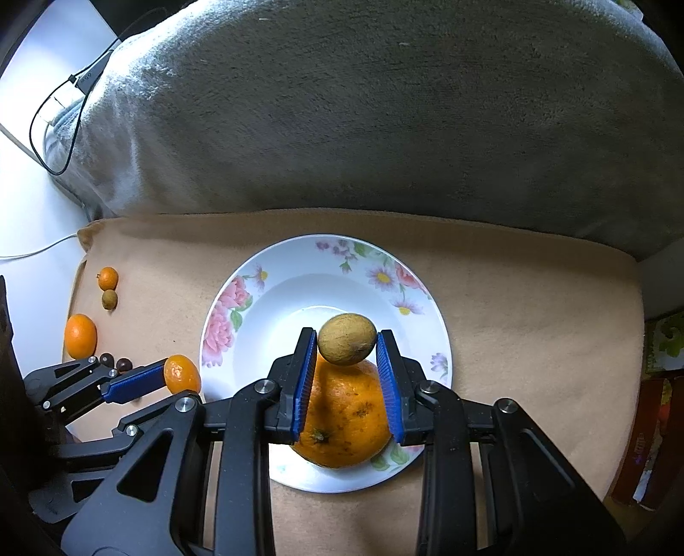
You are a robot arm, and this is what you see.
The surface at (513, 164) lies at roughly one hundred eleven millimetres from the camera.
Along the camera's viewing axis, the grey blanket at (384, 107) is one hundred three millimetres out.
The Euclidean distance from the small wrinkled kumquat at (182, 373) to the white floral plate at (273, 273) measures one hundred millimetres.
The distance from the camera to the brownish-green longan at (347, 345) is one hundred twelve millimetres.
Of the two, the large orange at (342, 423) and the white floral plate at (273, 273), the farther is the white floral plate.
Seen from the camera, the small wrinkled kumquat at (182, 373) lies at a depth of one hundred forty-eight millimetres.
Weighing the surface at (493, 68) against the surface at (319, 368) for camera distance, the nearer is the surface at (493, 68).
Depth comparison of the surface at (228, 190) and the surface at (422, 418): the farther is the surface at (228, 190).
